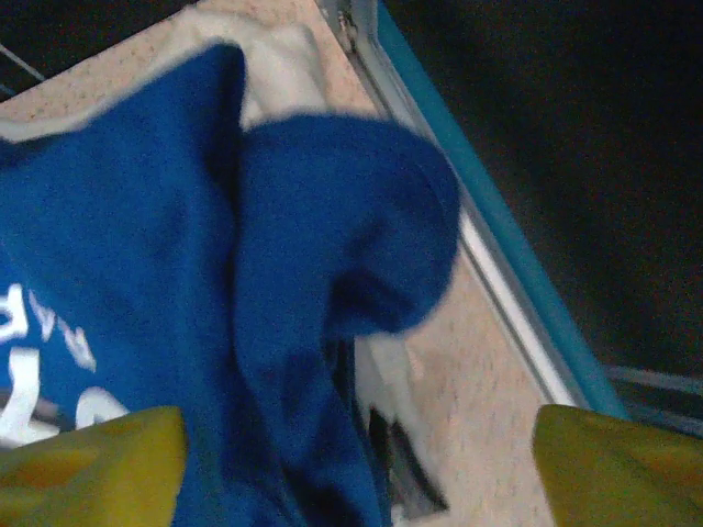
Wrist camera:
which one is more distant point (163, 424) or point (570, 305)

Point (570, 305), by depth.

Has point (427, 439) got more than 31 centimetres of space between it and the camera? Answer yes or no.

No.

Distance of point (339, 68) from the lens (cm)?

Its depth is about 22.4 centimetres.

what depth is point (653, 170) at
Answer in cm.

Point (653, 170) sits about 11.3 centimetres away.

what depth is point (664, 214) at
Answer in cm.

Roughly 11.7 centimetres from the viewpoint.

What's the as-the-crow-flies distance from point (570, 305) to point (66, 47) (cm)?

The distance is about 28.3 centimetres.

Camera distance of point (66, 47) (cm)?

It's roughly 22.1 centimetres from the lens.

